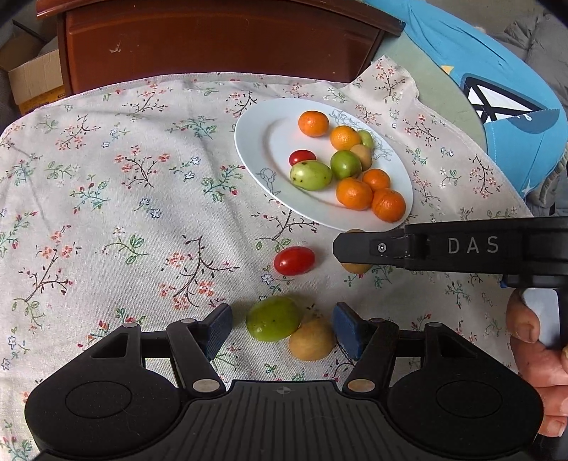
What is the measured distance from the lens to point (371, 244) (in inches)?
5.38

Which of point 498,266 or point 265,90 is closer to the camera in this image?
point 498,266

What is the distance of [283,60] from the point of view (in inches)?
12.08

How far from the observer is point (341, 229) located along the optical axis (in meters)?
0.210

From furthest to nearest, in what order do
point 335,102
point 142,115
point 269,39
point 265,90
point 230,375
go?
point 335,102 → point 265,90 → point 269,39 → point 142,115 → point 230,375

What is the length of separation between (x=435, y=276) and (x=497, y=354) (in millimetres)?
127

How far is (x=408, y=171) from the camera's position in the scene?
0.319m

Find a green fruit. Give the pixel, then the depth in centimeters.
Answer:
[273, 320], 15.1 centimeters

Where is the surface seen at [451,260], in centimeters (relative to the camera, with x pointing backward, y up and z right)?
(-8.4, -0.6, 6.1)

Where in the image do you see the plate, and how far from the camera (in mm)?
[256, 142], 244 mm

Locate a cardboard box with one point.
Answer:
(34,81)

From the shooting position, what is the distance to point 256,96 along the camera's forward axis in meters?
0.286

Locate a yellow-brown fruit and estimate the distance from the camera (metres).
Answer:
(313,340), 0.149 metres

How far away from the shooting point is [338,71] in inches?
13.93

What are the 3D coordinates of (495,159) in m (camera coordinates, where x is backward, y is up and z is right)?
(-0.238, 0.105, 0.260)

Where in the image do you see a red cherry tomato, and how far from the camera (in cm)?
(294, 261), 18.3 cm

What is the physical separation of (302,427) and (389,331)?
0.190 feet

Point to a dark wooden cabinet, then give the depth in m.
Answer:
(213, 38), 0.239 m

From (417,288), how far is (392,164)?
0.524 ft

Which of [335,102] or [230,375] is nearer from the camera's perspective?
[230,375]

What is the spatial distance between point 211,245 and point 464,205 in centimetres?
31.9

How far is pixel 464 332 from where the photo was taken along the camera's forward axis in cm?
20.5

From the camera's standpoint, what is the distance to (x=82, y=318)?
131 mm
